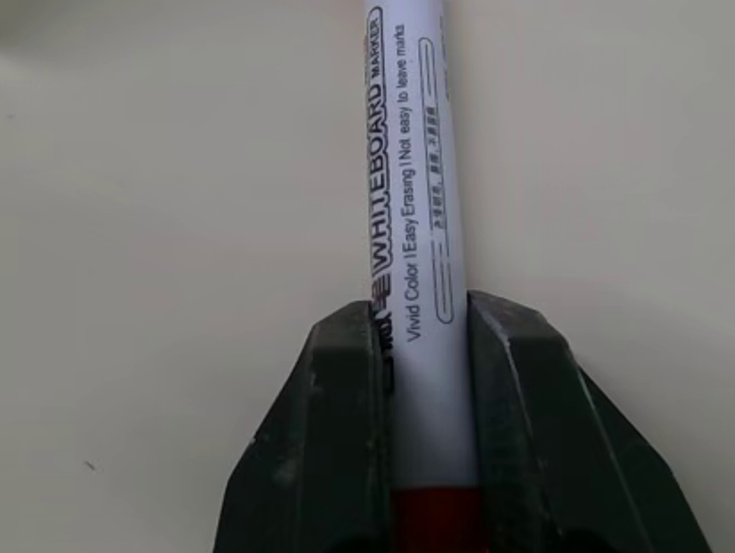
Operator: Which one is more in the foreground, the surface at (363,442) or the surface at (433,92)? Reply in plain English.
Robot: The nearer one is the surface at (363,442).
Operator: Please report the distance between the lens and the surface at (97,480). Reply in plain English.
Robot: Roughly 105 millimetres.
Operator: What is the depth value of the surface at (489,476)? Reply in plain English.
Robot: The camera is 78 millimetres from the surface at (489,476).
Operator: How much farther away does the surface at (453,276) sit than the surface at (517,421)? Reply in plain English.
Robot: The surface at (453,276) sits 26 millimetres further back.
Operator: Estimate depth: the surface at (530,518). Reply in plain English.
Robot: Roughly 65 millimetres.
